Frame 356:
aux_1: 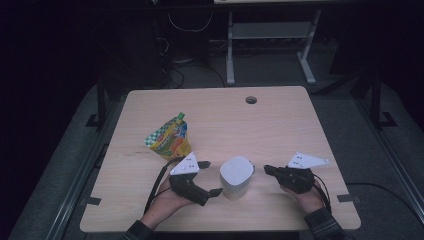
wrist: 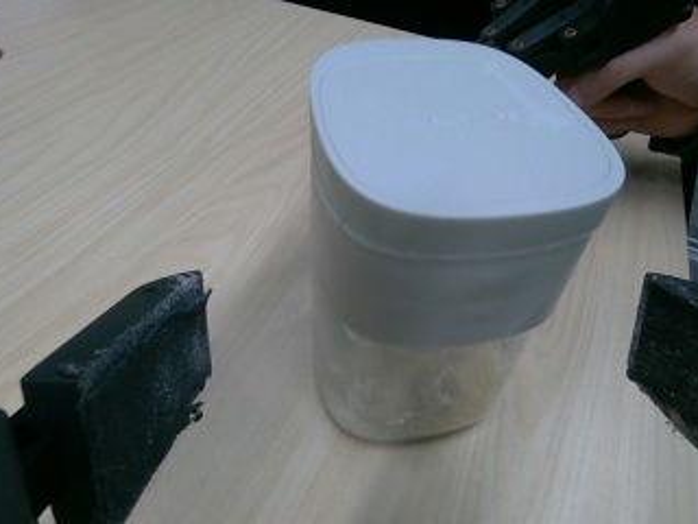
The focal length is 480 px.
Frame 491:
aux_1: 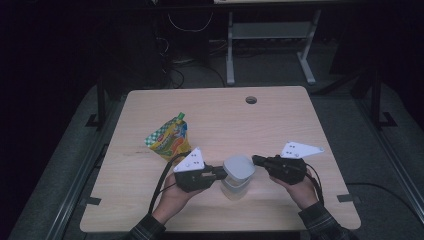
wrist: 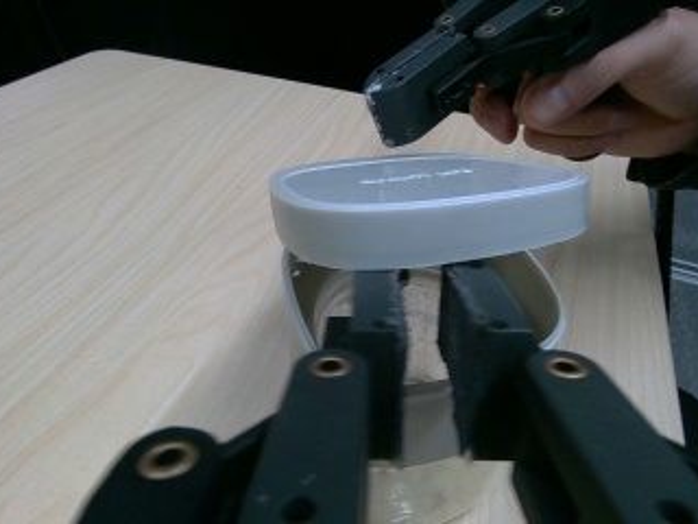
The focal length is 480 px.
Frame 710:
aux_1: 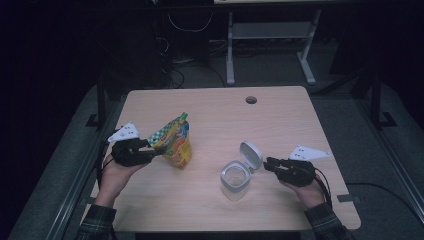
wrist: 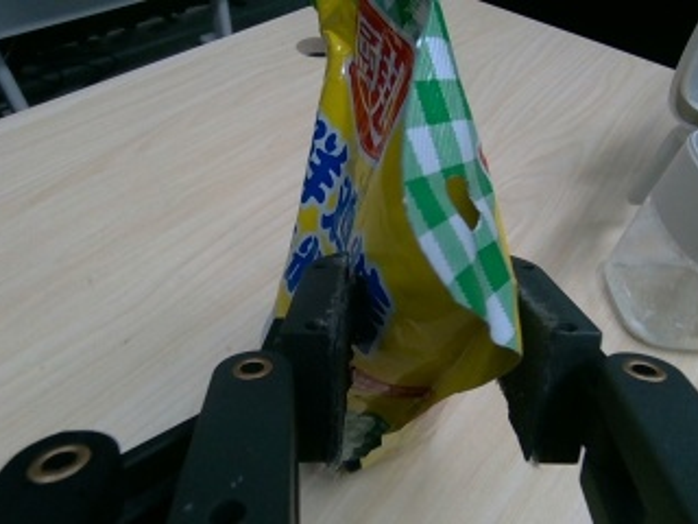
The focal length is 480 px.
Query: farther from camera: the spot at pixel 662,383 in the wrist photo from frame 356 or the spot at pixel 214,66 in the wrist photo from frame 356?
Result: The spot at pixel 214,66 in the wrist photo from frame 356
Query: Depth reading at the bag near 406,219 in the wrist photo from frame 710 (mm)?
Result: Around 74 mm
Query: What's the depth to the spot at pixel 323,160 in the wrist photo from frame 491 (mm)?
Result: Around 385 mm
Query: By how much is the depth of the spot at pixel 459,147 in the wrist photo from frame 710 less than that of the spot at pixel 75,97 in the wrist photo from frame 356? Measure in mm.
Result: 267 mm
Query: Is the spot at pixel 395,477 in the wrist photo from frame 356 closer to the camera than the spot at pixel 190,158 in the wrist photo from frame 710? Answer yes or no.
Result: Yes
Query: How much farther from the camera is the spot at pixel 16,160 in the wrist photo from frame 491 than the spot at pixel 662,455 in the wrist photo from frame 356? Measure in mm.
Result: 202 mm
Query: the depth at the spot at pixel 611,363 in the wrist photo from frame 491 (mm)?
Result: Around 238 mm
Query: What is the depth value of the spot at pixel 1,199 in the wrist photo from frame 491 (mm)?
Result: Around 342 mm
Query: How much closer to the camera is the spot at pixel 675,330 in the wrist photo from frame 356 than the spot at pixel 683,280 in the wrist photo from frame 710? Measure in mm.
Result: 152 mm
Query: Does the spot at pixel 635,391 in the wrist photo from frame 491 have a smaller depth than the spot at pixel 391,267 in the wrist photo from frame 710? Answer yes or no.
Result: No
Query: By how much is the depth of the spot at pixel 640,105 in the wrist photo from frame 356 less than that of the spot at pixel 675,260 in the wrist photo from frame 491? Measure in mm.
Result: 972 mm
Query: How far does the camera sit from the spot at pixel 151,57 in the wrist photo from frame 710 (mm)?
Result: Around 1881 mm
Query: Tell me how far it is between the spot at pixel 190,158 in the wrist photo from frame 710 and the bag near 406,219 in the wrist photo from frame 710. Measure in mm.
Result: Around 330 mm
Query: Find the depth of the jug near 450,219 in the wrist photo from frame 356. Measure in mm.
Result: Around 96 mm
